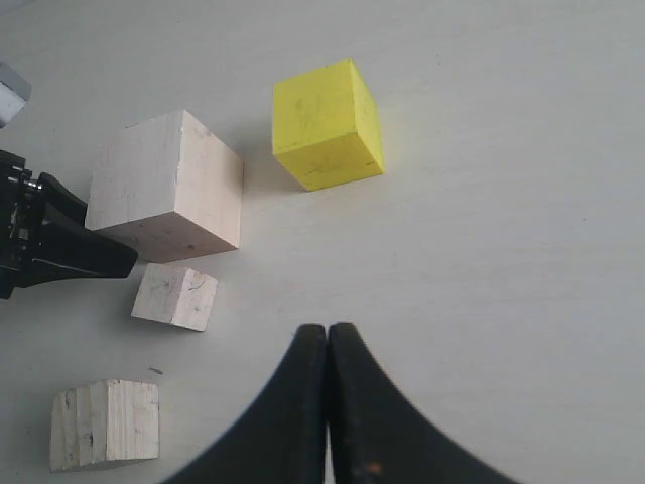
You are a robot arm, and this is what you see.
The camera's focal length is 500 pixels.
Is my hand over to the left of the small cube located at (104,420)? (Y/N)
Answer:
N
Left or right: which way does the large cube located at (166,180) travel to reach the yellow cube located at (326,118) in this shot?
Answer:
right
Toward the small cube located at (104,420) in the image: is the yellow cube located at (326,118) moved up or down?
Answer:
down
